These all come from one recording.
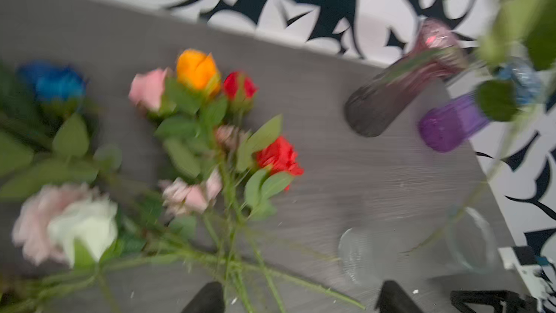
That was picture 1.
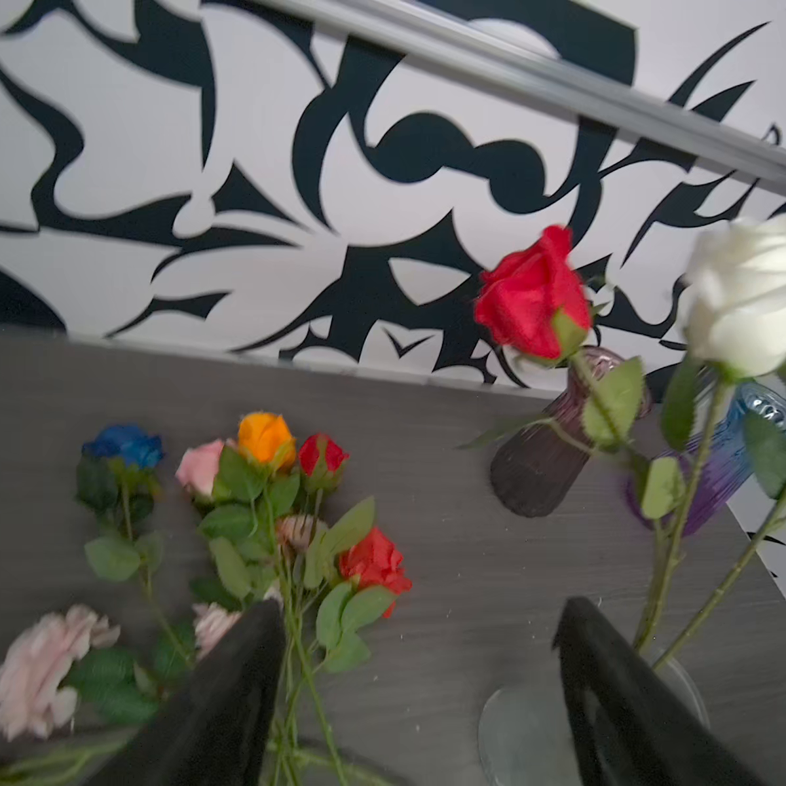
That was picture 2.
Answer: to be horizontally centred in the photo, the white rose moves left.
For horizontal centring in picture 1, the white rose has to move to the right.
